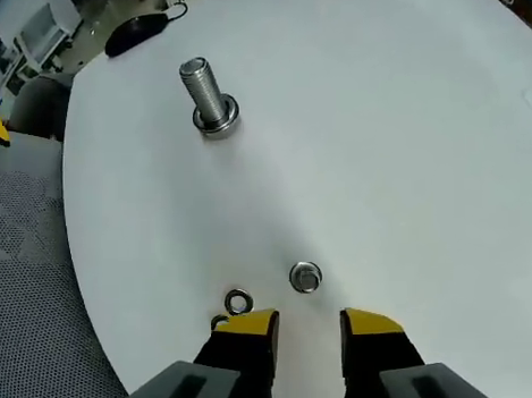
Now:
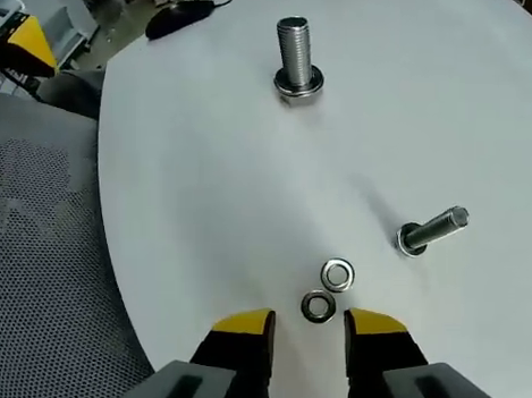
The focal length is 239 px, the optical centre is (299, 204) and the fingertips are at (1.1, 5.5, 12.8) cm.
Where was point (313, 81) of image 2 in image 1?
[227, 114]
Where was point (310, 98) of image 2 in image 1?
[226, 131]
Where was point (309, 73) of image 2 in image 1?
[222, 108]
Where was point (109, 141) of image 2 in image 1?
[73, 164]
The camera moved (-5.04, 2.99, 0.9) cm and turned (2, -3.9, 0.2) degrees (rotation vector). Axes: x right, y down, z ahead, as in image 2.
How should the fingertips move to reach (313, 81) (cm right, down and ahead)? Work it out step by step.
In image 1: (227, 114)
Lens distortion: too large to triangulate
Depth ≈ 15.8 cm
Right of the camera ≈ 1.1 cm
Down from the camera ≈ -9.0 cm
From the fingertips = (right, down, depth) - fingertips = (1.1, -9.0, 15.8) - (1.1, 5.5, 12.8) = (0.0, -14.5, 3.0) cm
If I closed now, would that point be between the fingertips? no
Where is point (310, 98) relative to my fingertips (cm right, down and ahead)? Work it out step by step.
In image 1: (226, 131)
Lens distortion: small
With the camera's turn undone = (226, 131) rotated by (-2, 3.9, -0.2) degrees = (244, 141)
Disparity in x = 244 - 310 = -66 px
Pixels from centre = 244 - 299 = -55 px
Depth = (focal length × move right - pixels from centre × move ahead) / disparity = (239 × (-5.04) - (-55) × 0.9) / (-66) = (-1204.56 - (-49.5)) / (-66) = -1155.06 / (-66) = 17.5 cm
Right of the camera ≈ 0.9 cm
Down from the camera ≈ -8.4 cm
From the fingertips = (right, down, depth) - fingertips = (0.9, -8.4, 17.5) - (1.1, 5.5, 12.8) = (-0.2, -13.9, 4.7) cm
If I closed now, would that point be between the fingertips? no
